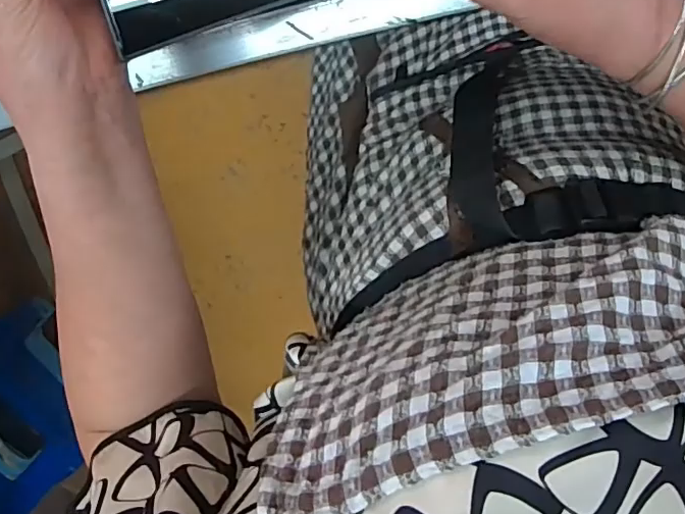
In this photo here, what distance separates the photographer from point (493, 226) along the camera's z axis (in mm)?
277

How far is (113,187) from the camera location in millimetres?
257

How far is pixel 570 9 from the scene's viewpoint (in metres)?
0.205

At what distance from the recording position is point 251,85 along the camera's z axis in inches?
43.90

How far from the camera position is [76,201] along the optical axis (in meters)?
0.250

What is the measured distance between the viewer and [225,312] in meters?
1.409

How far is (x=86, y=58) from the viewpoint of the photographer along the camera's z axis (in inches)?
8.98

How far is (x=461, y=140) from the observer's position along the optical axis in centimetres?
30.7

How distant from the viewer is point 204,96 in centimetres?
115.4

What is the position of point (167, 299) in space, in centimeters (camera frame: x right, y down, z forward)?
(-8.5, 2.3, 29.9)
